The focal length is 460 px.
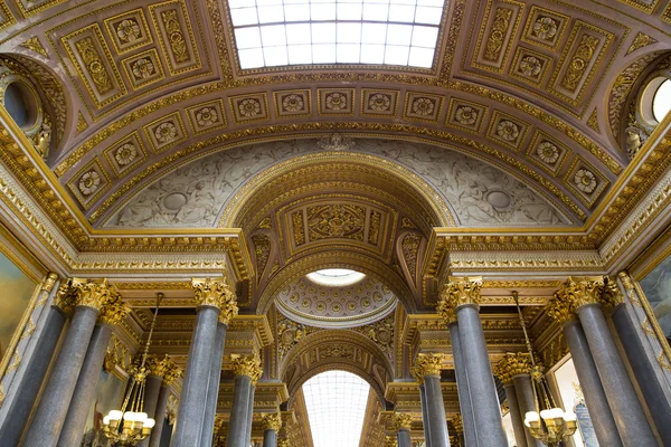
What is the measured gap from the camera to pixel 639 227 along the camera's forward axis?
361 inches

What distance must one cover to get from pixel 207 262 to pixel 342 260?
6690mm

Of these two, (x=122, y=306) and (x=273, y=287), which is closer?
(x=122, y=306)

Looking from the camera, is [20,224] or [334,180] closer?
[20,224]

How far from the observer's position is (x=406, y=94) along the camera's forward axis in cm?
1203

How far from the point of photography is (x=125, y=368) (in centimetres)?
1285

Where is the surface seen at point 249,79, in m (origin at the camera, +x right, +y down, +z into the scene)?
(-2.12, -3.57, 11.52)

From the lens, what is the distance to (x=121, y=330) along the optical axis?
12641mm

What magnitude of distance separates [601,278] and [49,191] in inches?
458

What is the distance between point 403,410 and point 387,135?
12.8 metres

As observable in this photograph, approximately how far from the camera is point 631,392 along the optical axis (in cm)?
854

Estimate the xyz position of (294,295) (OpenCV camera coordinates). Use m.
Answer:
(-1.99, 3.51, 22.62)

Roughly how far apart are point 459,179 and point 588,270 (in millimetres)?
3764

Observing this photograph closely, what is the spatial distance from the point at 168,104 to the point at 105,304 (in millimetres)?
4947

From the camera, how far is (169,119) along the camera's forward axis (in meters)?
11.7

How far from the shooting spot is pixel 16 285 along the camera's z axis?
8.82 metres

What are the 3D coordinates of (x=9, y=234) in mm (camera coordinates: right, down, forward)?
(-6104, 199, 8695)

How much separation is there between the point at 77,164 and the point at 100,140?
0.78 metres

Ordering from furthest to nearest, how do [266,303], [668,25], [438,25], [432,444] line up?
[266,303], [432,444], [438,25], [668,25]

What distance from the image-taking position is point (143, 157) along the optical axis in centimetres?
1195

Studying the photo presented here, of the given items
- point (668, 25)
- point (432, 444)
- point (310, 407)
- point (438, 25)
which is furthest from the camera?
point (310, 407)

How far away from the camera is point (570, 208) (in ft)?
37.3

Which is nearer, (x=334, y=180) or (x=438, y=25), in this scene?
(x=438, y=25)
